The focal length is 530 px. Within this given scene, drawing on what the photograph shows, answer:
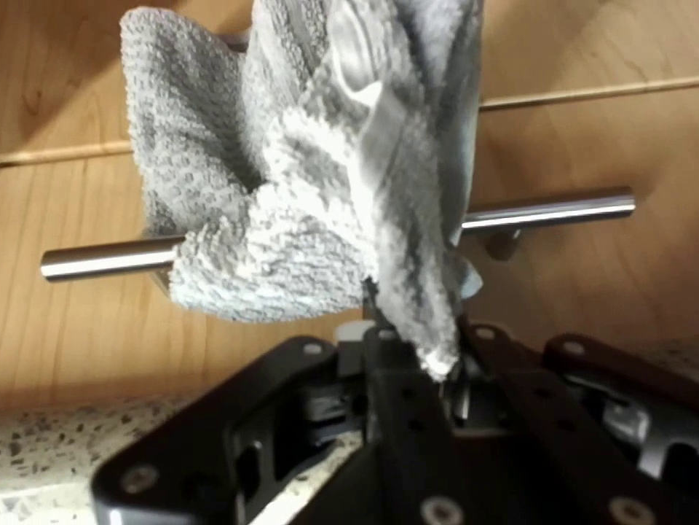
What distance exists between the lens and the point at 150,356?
19.7cm

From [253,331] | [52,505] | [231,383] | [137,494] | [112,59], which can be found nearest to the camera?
[137,494]

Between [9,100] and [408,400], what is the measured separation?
0.898 feet

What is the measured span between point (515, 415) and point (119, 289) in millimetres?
168

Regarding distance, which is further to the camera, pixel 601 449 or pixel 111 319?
pixel 111 319

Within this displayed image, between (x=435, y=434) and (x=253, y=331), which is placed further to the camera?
(x=253, y=331)

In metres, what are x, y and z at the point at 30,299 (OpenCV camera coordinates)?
(-0.130, 0.015, 0.209)

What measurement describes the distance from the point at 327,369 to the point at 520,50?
0.220m

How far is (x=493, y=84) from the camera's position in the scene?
0.262m

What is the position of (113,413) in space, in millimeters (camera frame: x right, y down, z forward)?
(-77, 49, 168)

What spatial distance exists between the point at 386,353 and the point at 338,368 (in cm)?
1.2

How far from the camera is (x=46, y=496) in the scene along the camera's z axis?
153 millimetres

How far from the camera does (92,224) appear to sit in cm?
22.6

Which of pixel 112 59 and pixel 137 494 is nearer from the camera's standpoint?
pixel 137 494

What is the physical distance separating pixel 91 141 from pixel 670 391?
24.9cm

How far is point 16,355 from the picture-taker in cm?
19.7

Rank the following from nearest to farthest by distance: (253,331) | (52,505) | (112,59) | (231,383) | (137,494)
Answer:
(137,494), (231,383), (52,505), (253,331), (112,59)

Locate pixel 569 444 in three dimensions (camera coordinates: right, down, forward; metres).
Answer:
(0.035, 0.029, 0.087)

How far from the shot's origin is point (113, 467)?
83 millimetres

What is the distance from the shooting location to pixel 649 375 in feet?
0.382

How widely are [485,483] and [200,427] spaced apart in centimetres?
4.9

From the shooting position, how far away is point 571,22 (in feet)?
0.921

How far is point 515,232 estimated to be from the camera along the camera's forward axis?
8.28 inches
